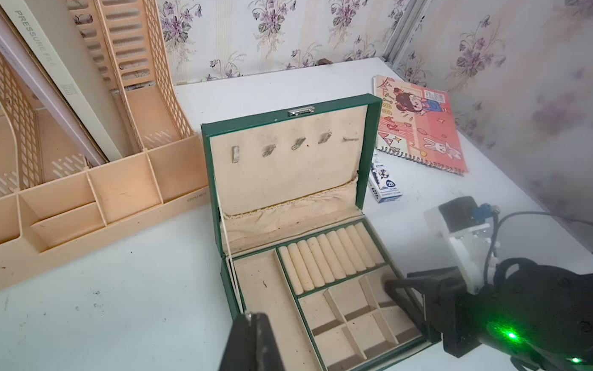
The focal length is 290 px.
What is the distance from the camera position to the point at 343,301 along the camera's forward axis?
1.292ft

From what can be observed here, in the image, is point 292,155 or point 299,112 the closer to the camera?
point 299,112

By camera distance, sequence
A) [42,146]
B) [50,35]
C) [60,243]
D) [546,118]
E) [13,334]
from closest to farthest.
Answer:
[50,35] < [13,334] < [60,243] < [42,146] < [546,118]

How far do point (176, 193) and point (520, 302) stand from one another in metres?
0.426

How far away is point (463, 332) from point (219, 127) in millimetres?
321

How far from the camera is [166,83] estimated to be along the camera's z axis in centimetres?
50.5

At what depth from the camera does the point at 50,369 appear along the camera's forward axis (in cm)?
30.5

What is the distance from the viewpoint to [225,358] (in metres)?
0.075

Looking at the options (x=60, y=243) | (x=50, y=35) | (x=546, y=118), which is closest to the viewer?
(x=50, y=35)

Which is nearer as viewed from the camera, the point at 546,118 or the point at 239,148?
the point at 239,148

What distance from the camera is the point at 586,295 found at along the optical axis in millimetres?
235

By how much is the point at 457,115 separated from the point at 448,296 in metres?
0.664

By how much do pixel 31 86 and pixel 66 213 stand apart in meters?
0.162

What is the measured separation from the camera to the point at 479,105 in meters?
0.805

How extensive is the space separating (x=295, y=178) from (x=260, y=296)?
0.493 ft

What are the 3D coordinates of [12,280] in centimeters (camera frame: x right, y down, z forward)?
(-36.2, 11.5, 32.3)

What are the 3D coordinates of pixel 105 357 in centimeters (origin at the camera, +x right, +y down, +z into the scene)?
(-23.0, 19.3, 32.7)

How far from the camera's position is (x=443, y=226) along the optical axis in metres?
0.351

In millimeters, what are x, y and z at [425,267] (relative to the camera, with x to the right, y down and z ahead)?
(202, 122, 513)

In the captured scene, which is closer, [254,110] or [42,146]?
[42,146]

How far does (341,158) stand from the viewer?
1.348 ft

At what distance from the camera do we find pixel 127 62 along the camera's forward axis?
0.532 m

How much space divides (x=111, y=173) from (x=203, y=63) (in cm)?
39.1
